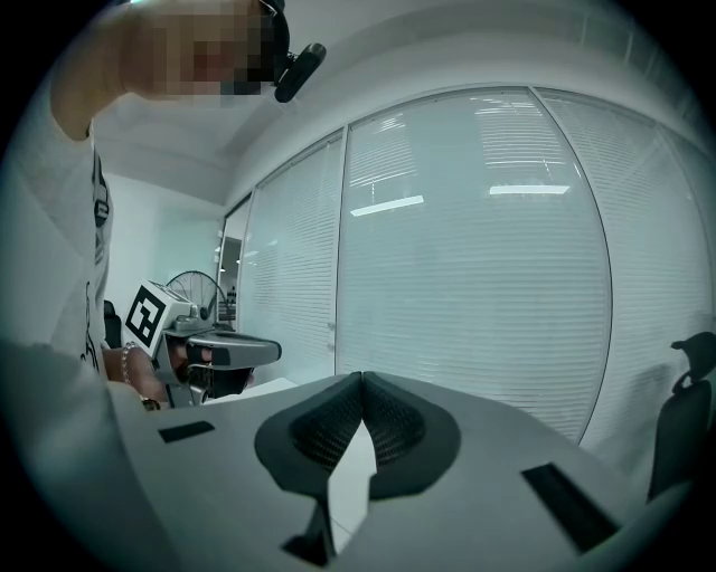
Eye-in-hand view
How far away does the surface at <474, 159> sit from the point where this was shot in inches?
Answer:
About 19.2 inches.
which of the surface at <361, 212> and the surface at <402, 349> does the camera see from farther away
Answer:
The surface at <361, 212>.
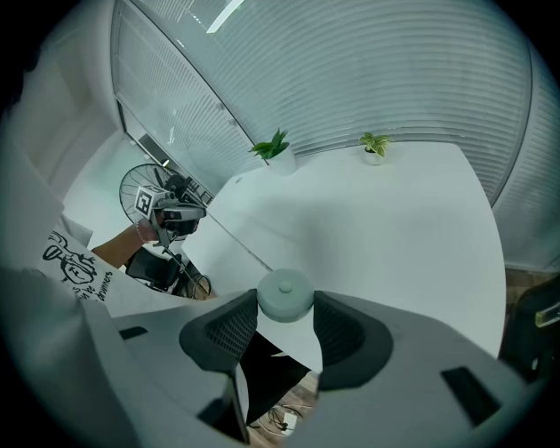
How far away does the surface at <280, 124> sit from the point where this was shot in inches?
Answer:
About 19.6 inches.
which of the surface at <186, 125> and the surface at <214, 285> does the camera see from farther away
Answer:
The surface at <186, 125>.
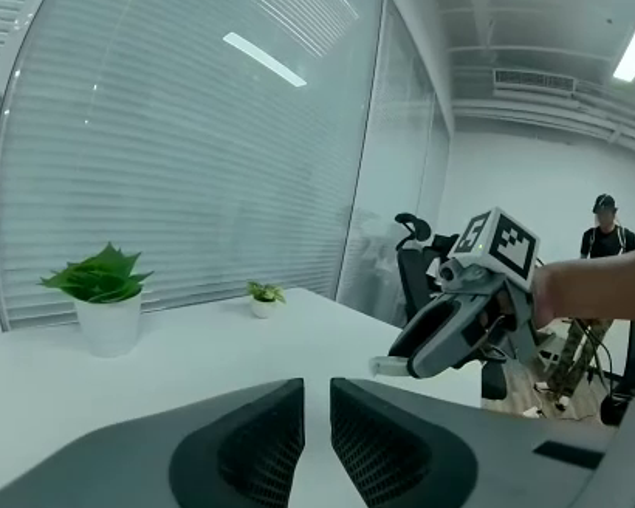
How far away does the surface at <301, 59> sit from the point where this was shot in inches?
Answer:
About 24.6 inches.
which of the surface at <381, 278> and the surface at <312, 109> does the camera see from farther away
Answer:
The surface at <381, 278>.
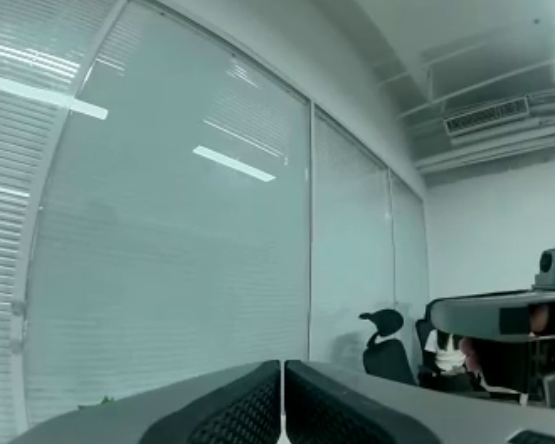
How far away does the surface at <291, 219> sit from the point where this was shot in inches?
Answer:
About 47.6 inches.
which of the surface at <370, 182> and the surface at <475, 234> does the camera see from farther away
Answer:
The surface at <475, 234>.
